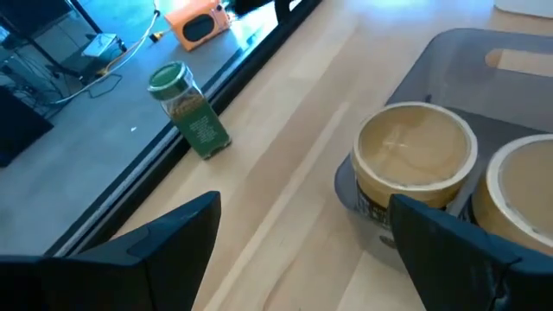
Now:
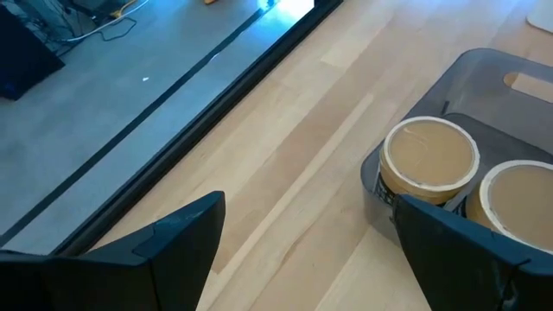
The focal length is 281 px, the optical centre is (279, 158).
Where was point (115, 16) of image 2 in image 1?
[101, 74]
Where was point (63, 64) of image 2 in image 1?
[52, 125]
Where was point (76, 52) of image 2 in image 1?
[64, 112]
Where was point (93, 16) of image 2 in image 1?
[80, 77]
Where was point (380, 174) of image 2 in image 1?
[357, 183]
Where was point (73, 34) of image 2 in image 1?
[62, 96]
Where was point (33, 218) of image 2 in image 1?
hidden
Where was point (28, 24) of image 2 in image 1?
[15, 92]
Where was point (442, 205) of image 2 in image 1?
[444, 208]
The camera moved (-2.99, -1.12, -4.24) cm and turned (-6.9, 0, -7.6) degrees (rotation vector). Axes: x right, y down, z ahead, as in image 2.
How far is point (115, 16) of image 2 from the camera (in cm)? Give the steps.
In image 1: (101, 74)
Lens distortion: small
Without the rotation = (101, 74) rotated by (6.9, 0, 7.6) degrees = (108, 11)
Parallax in x = 108 - 115 = -7 px, too small to triangulate
Estimated depth ~ 218.7 cm
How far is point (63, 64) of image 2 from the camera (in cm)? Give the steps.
In image 1: (52, 125)
Lens distortion: small
Without the rotation = (52, 125) rotated by (6.9, 0, 7.6) degrees = (54, 59)
Parallax in x = 54 - 63 = -9 px, too small to triangulate
Estimated depth ~ 194.9 cm
